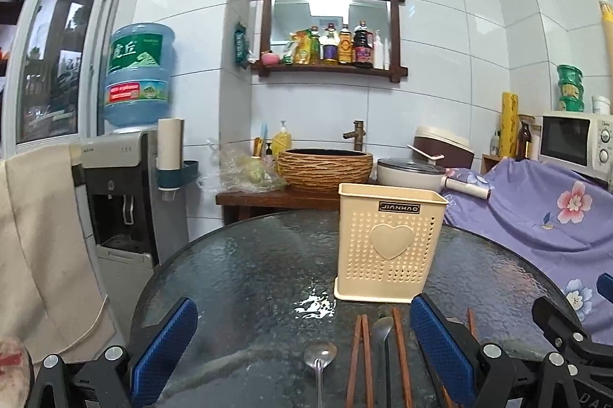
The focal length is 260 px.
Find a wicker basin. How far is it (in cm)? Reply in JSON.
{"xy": [324, 169], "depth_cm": 91.3}
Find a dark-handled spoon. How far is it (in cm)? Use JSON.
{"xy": [382, 370], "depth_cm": 24.1}
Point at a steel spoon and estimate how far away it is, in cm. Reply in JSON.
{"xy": [320, 388], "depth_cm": 22.0}
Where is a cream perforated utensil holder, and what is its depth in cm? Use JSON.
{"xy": [386, 243], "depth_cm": 33.0}
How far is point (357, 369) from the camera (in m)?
0.244
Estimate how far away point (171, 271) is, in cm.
42.1
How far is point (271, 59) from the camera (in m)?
1.090
